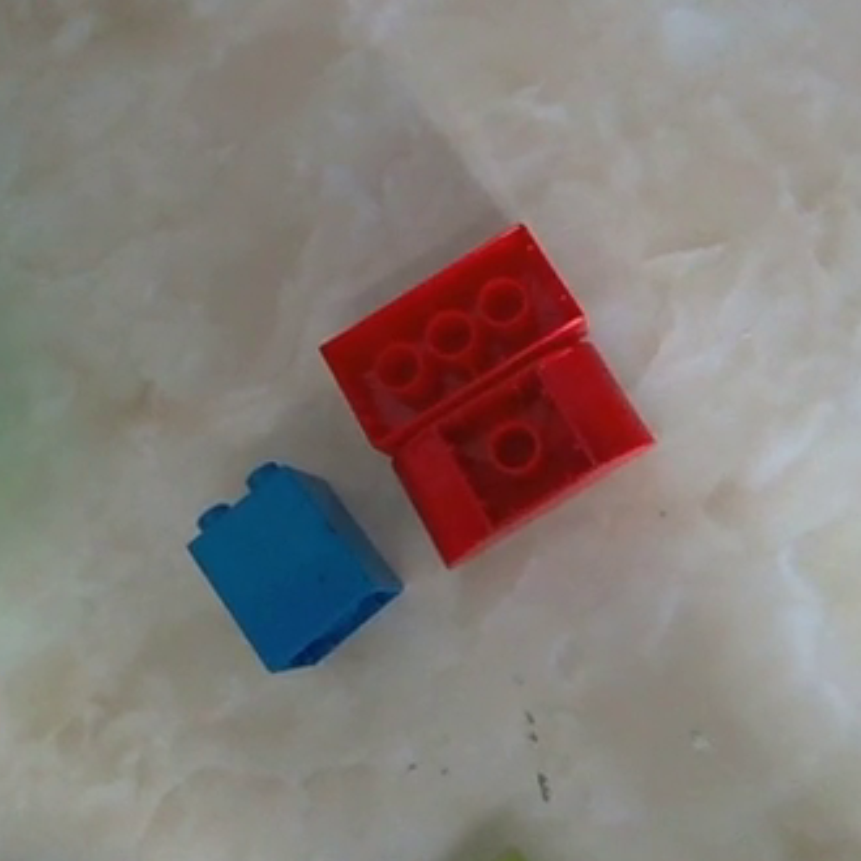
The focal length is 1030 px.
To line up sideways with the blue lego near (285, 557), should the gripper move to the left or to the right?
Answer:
left
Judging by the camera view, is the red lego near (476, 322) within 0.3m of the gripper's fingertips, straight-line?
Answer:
yes
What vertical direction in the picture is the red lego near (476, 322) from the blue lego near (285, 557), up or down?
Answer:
up
